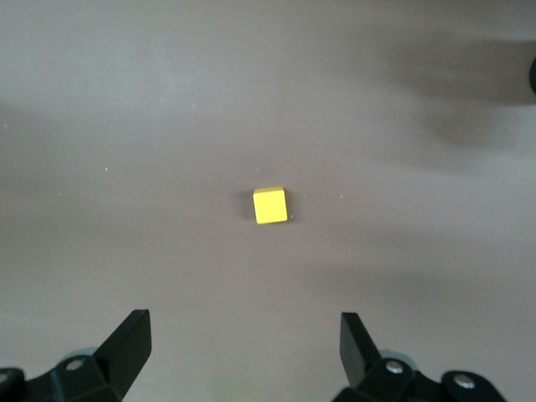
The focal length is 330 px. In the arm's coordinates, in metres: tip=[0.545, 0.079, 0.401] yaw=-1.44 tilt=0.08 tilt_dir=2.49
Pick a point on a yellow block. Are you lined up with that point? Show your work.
Yellow block: at (269, 200)
Going straight down, the gripper lands at: (272, 202)
Gap right in the picture: about -0.007 m
Gap up in the picture: about 0.002 m
Picture right, in the arm's axes = (cos(yaw), sin(yaw)) = (cos(-1.44), sin(-1.44)) = (0.130, -0.991)
Picture up, in the arm's axes = (-sin(yaw), cos(yaw)) = (0.991, 0.130)
Move = gap right * picture right + gap up * picture up = -0.007 * (0.130, -0.991) + 0.002 * (0.991, 0.130) = (0.001, 0.007) m
Target = tip + move = (0.545, 0.079) + (0.001, 0.007) = (0.546, 0.086) m
Length of the move = sqrt(0.001^2 + 0.007^2) = 0.007 m
Lined up (within 0.02 m)? 0.007 < 0.02, so yes
